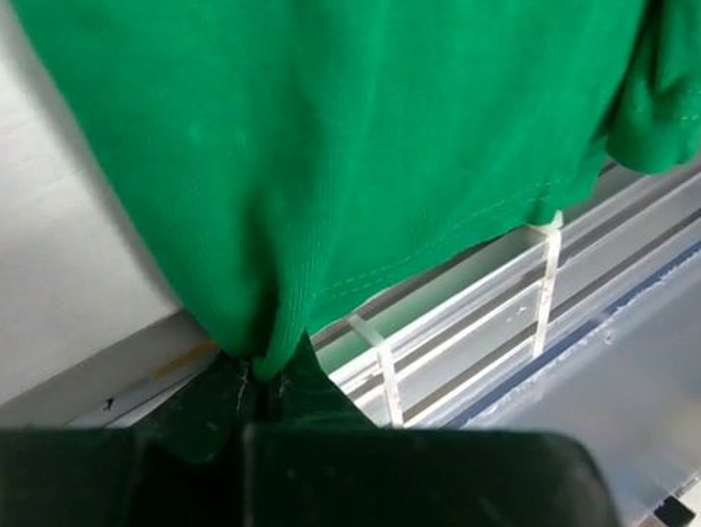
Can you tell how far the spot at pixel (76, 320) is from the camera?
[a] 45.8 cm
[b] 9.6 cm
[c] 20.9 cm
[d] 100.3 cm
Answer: b
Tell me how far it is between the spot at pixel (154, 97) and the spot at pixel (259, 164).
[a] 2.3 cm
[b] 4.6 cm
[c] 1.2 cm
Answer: a
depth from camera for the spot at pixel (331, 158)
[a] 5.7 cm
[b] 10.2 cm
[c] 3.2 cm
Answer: b
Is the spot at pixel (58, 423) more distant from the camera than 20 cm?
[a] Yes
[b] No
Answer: b
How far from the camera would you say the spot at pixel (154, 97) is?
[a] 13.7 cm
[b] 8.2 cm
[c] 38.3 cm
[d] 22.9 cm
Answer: b
